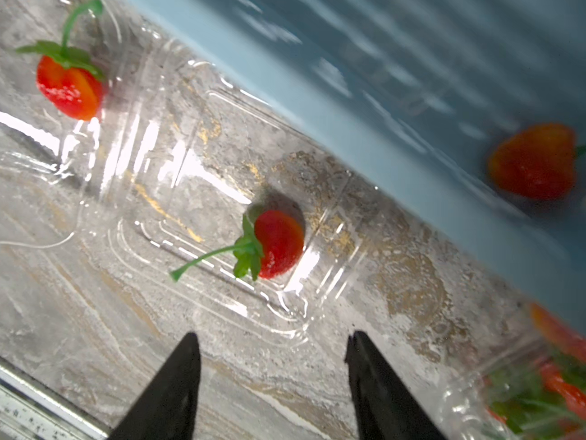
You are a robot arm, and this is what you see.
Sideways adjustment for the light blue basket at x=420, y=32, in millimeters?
right: 50
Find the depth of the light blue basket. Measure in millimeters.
109
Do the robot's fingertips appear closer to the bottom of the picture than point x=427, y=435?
no
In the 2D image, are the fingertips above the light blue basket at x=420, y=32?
no
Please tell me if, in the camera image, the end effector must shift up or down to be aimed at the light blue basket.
up
